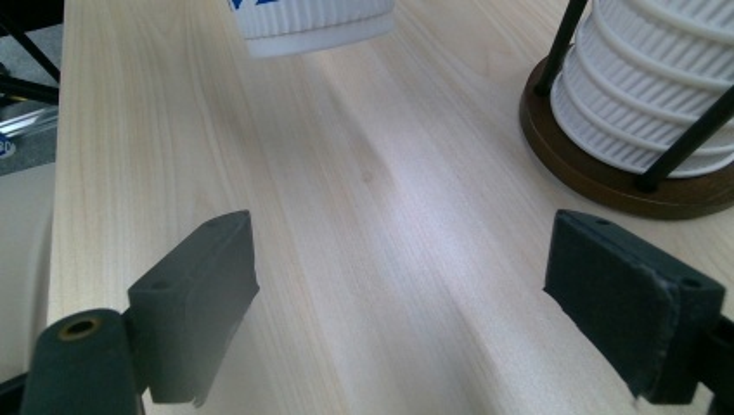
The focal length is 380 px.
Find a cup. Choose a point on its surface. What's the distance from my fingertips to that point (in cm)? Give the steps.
Where the fingertips would meet: pixel (395, 228), depth ≈ 11.2 cm
Cup: pixel (286, 26), depth ≈ 12.1 cm
Forward = object depth − fingertip depth = 12.1 − 11.2 = 0.9 cm
Right of the fingertips ≈ -3.4 cm
Down from the fingertips ≈ -6.5 cm
Distance = √(forward² + right² + down²) = √(0.9² + (-3.4)² + (-6.5)²) = 7.4 cm
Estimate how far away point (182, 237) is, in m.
0.172
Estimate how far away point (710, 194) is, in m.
0.150
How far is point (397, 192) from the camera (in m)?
0.176
